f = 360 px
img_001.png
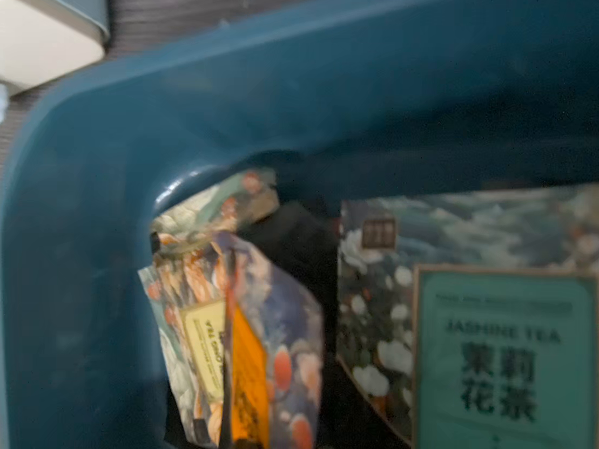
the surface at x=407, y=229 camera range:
9.5 cm
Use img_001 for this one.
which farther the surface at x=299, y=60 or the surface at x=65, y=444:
the surface at x=65, y=444
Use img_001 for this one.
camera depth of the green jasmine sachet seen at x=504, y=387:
8.2 cm
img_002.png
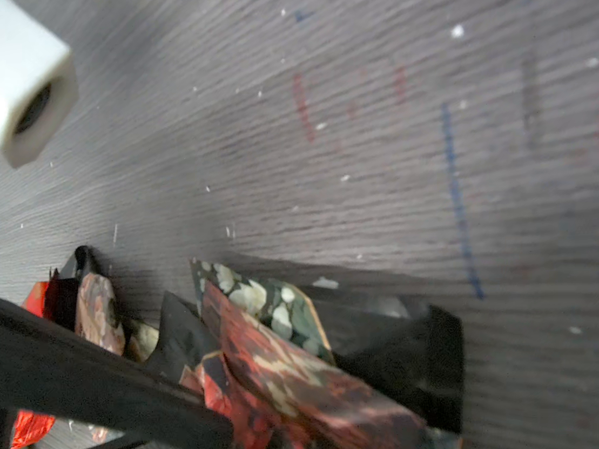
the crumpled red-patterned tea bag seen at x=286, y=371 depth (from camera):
9.0 cm
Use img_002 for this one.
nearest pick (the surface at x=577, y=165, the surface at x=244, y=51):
the surface at x=577, y=165
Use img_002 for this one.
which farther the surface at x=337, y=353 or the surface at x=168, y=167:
the surface at x=168, y=167
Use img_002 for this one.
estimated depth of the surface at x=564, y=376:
6.7 cm
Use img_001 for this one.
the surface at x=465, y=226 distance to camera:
8.9 cm
